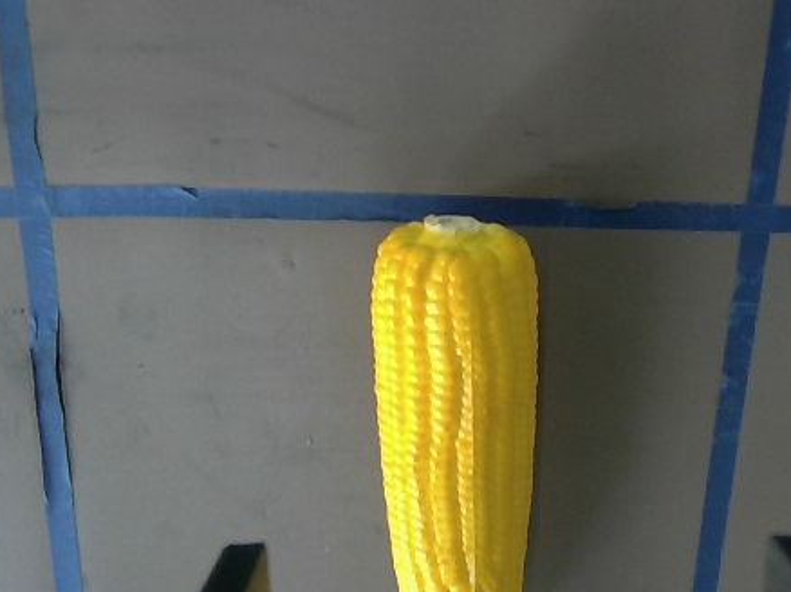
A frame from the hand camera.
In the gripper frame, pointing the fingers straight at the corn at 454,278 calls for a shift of 10 millimetres left and 44 millimetres up.
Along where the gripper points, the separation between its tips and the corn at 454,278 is 84 millimetres.
